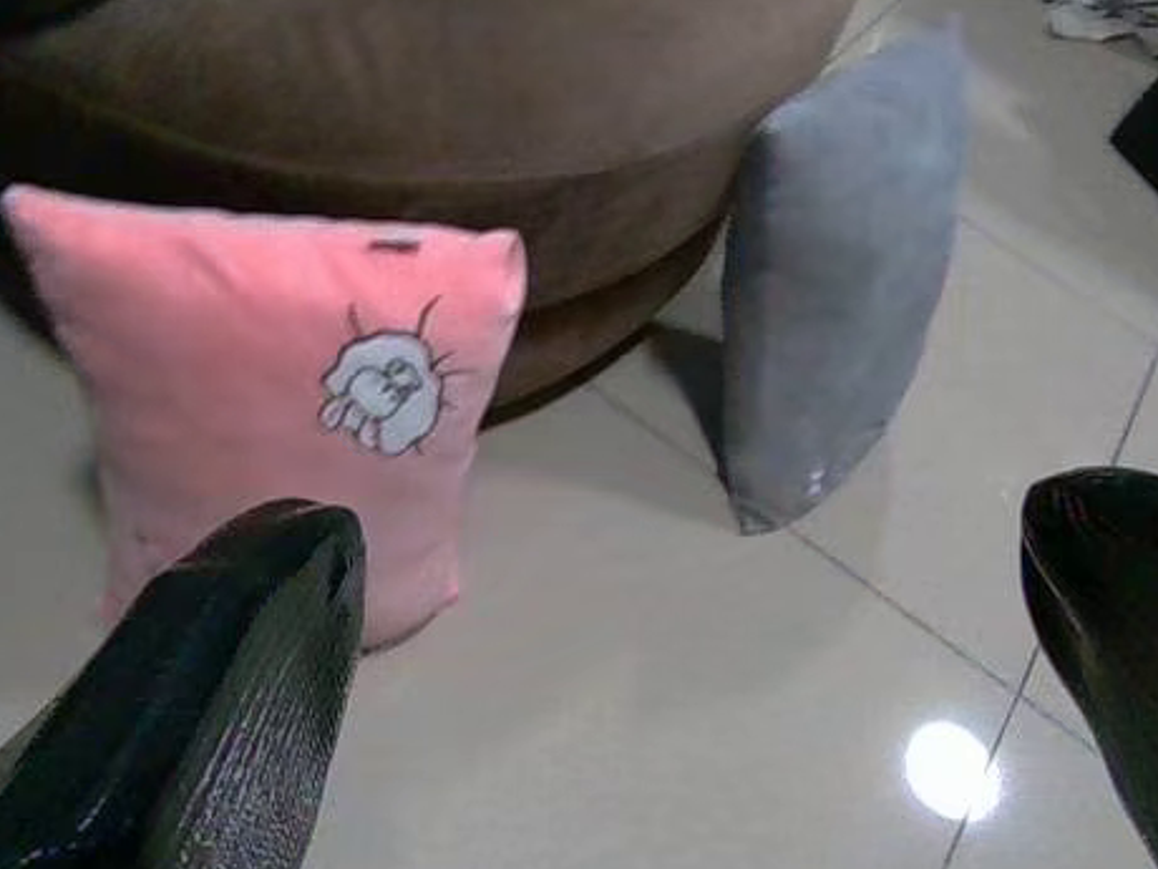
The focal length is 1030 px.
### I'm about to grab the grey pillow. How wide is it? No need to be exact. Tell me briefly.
The grey pillow: about 173 mm.

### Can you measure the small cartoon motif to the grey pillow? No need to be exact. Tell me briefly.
My estimate is 355 mm.

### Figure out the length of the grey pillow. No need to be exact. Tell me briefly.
378 mm or so.

